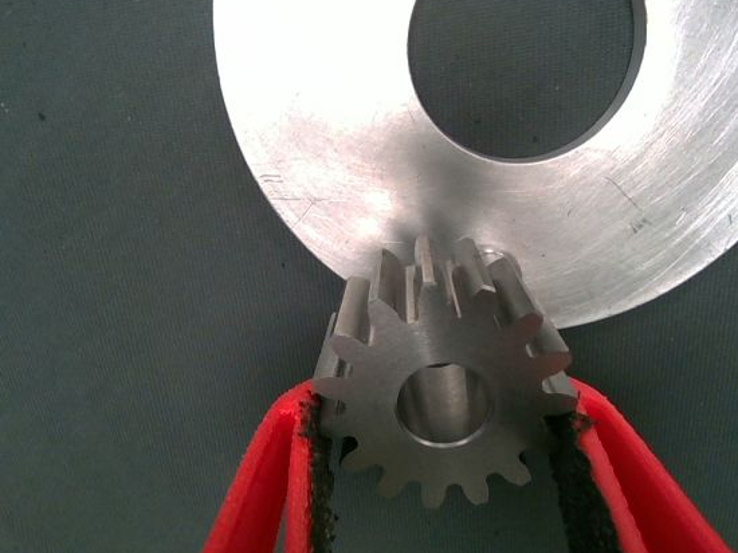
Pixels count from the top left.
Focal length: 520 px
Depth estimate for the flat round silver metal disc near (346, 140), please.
about 122 mm
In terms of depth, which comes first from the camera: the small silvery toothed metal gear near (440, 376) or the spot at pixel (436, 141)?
the small silvery toothed metal gear near (440, 376)
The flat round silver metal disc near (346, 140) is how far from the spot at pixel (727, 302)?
about 106 mm
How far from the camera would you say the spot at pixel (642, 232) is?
about 121 mm
